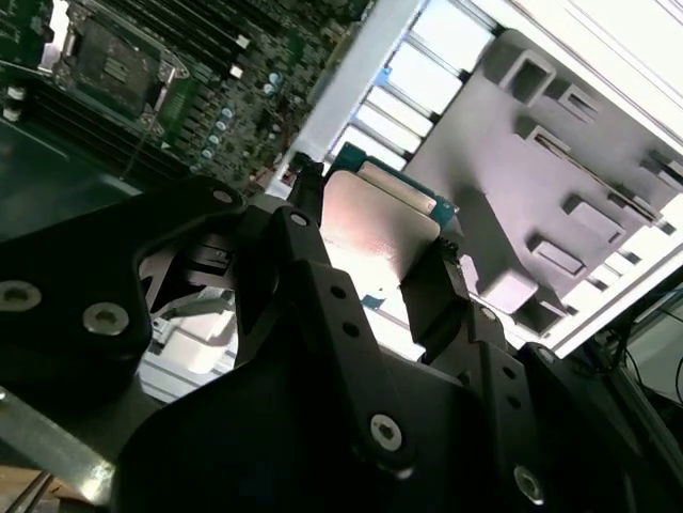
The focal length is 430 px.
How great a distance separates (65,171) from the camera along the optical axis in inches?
14.18

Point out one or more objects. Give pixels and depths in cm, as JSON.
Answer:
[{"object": "cpu", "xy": [375, 229], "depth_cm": 14.4}]

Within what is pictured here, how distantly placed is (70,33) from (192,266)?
1.068ft

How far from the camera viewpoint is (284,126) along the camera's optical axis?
34.8cm

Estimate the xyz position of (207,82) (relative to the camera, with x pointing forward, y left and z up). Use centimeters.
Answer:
(33.8, 10.6, 13.8)

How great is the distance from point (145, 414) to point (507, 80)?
0.32m

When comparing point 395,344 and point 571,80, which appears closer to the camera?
point 571,80

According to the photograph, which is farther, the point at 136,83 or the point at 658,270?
the point at 658,270

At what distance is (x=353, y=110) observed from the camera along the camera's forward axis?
19.8cm

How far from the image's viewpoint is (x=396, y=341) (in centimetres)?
49.2

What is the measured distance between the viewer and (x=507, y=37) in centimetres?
32.0

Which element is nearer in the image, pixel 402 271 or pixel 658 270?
pixel 402 271

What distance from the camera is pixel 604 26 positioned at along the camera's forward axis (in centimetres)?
31.7

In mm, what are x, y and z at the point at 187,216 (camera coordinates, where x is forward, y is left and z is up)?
(93, 34, 8)

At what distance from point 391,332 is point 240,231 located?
402 mm

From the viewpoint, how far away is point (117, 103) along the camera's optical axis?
350mm

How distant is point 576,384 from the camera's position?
101 mm

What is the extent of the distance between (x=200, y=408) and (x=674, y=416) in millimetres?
2059
